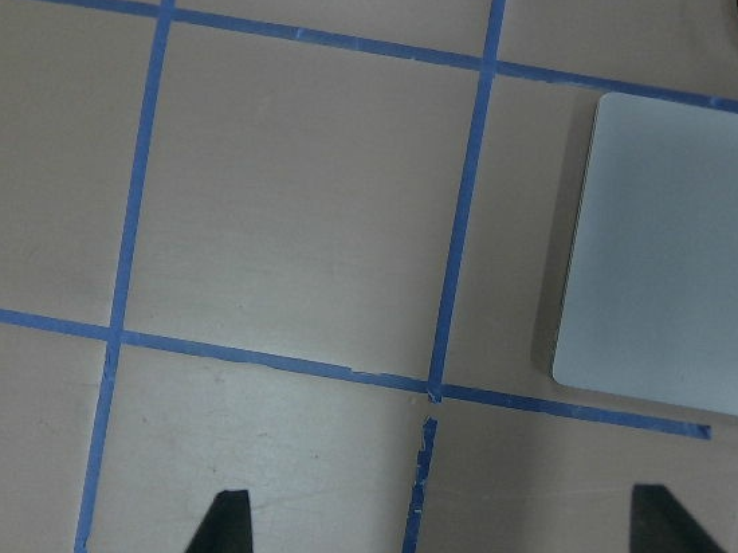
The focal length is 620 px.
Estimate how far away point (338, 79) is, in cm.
46.1
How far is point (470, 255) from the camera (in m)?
0.462
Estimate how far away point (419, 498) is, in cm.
46.4
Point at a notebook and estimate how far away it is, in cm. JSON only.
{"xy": [680, 247], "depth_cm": 45.0}
